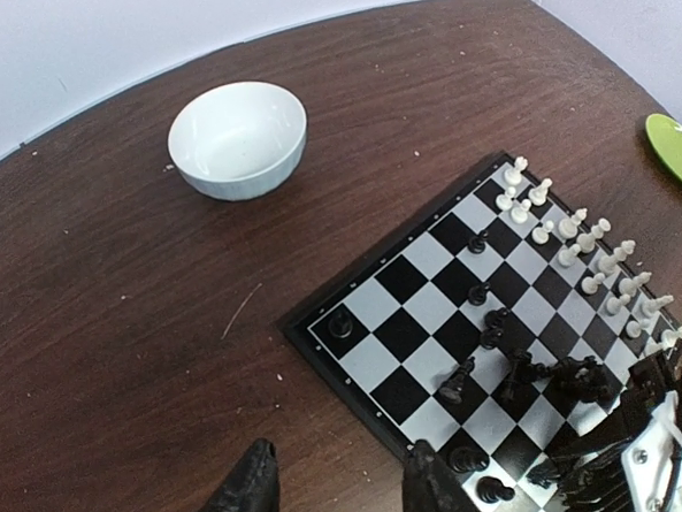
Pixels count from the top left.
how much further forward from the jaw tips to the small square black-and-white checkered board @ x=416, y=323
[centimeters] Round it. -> 17 cm more.
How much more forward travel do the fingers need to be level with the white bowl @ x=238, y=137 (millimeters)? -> 301 mm along the approach axis.
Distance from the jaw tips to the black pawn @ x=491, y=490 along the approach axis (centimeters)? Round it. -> 7 cm forward.
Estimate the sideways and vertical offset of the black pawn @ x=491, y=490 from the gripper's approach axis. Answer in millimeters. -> To line the gripper up with the black pawn @ x=491, y=490 in its own frame, it should move 104 mm to the right and 149 mm down.
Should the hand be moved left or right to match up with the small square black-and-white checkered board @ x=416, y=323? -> From what I can see, right.
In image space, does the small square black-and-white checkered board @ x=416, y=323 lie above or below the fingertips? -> The small square black-and-white checkered board @ x=416, y=323 appears above the fingertips in the picture.
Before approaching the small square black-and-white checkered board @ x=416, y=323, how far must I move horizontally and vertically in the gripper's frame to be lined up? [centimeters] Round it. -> The gripper should go 6 cm to the right and 7 cm down.
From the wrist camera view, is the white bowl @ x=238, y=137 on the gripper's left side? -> yes
